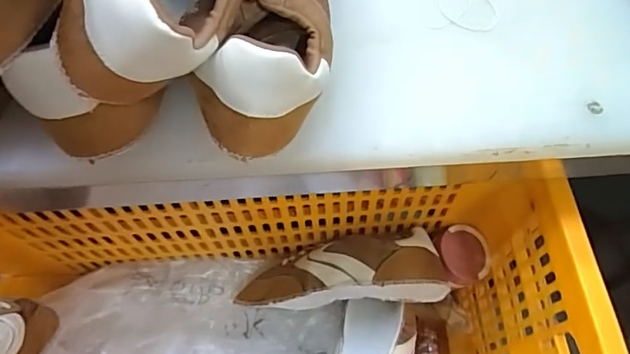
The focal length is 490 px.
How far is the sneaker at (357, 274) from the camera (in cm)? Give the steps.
Opposite edges: (235, 298), (454, 285)
True size parallel to the image plane ≈ 26.0 cm
Apparent size = √((454 - 235)² + (298 - 285)²) = 219 px
Depth = focal length · true size / apparent size = 490 · 26.0 / 219 = 58.2 cm
